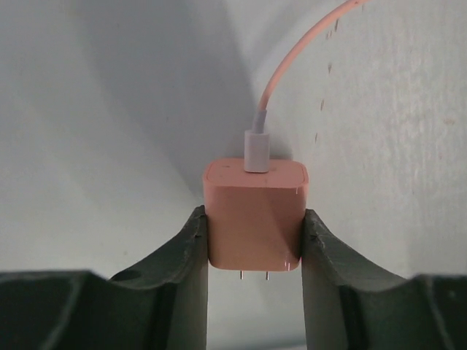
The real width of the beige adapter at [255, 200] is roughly 1.5 inches.
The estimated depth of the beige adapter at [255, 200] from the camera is 4.8 inches.
